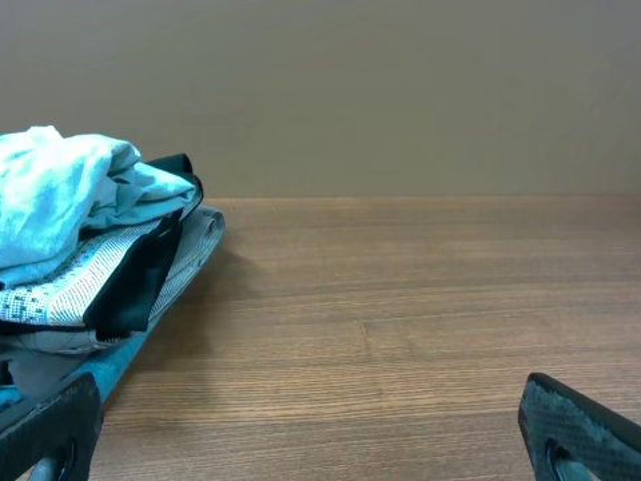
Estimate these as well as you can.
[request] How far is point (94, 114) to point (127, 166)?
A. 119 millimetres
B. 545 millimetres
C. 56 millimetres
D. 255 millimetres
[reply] D. 255 millimetres
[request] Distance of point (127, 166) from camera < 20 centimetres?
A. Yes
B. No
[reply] B. No
